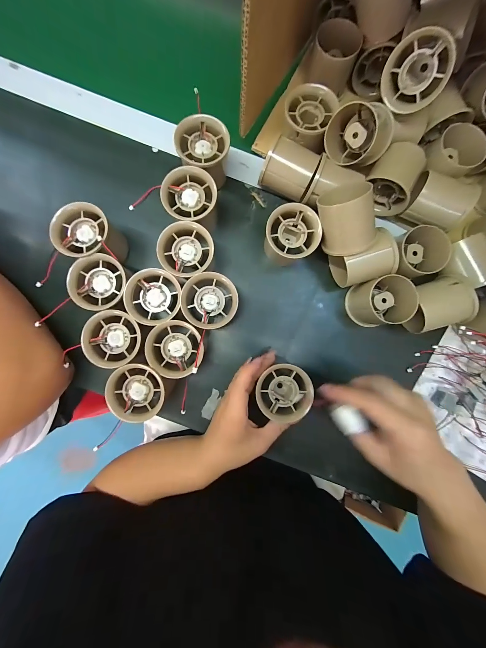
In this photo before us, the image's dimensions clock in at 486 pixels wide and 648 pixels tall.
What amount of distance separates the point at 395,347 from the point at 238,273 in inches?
8.30

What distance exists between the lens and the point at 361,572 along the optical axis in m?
0.27

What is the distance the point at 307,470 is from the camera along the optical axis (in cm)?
28.8

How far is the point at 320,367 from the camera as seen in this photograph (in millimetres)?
302

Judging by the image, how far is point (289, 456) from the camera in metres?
0.29

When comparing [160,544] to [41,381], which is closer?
[41,381]

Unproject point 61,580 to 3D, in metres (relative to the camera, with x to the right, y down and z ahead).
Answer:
(-0.175, 0.245, 0.250)

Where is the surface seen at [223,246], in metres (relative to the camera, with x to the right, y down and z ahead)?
(-0.025, -0.099, 0.304)

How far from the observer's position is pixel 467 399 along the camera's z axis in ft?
0.92

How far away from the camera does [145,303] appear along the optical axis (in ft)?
0.81

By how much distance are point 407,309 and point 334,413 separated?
14.2cm

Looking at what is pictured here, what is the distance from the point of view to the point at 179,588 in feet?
0.96

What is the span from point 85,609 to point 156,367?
245 mm

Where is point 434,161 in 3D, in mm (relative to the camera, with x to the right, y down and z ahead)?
(211, -180, 260)

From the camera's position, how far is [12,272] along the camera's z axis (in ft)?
0.94

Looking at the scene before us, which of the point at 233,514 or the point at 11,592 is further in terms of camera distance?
the point at 233,514

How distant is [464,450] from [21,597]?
467 mm

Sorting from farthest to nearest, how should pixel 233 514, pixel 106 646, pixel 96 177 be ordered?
pixel 96 177 > pixel 233 514 > pixel 106 646

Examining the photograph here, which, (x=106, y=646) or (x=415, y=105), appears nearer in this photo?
(x=415, y=105)

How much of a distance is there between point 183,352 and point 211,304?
5.6cm

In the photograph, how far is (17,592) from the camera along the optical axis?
0.741 ft

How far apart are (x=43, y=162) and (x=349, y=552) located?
79.6cm

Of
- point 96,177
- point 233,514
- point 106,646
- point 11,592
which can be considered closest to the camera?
point 11,592
